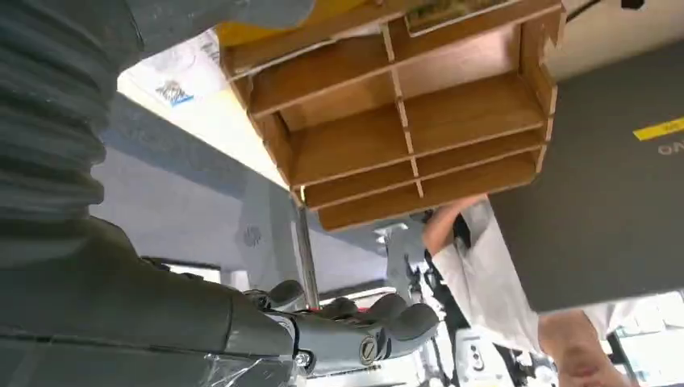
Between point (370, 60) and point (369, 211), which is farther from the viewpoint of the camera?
point (369, 211)

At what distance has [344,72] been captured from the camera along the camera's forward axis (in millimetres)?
219

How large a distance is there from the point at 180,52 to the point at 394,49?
15.0cm

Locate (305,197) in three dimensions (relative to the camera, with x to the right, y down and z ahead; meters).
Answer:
(-0.032, 0.001, 0.298)

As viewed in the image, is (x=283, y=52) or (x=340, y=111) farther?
(x=340, y=111)

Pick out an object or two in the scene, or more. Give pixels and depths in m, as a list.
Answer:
- box (420,113): 0.274 m

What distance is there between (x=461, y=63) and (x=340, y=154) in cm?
11.3

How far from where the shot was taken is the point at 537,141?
0.259 m

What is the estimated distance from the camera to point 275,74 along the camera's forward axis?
236 mm

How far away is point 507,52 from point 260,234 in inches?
54.36

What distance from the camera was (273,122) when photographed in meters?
0.267

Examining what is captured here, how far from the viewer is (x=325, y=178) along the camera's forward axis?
0.899 ft

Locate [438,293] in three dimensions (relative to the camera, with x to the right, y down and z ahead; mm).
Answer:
(548, 561, 1994)

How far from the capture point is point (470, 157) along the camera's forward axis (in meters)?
0.268

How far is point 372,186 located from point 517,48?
148 mm

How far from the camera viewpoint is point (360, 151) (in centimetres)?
27.4

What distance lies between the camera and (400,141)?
26.8cm

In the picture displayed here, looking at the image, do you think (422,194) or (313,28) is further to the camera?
(422,194)
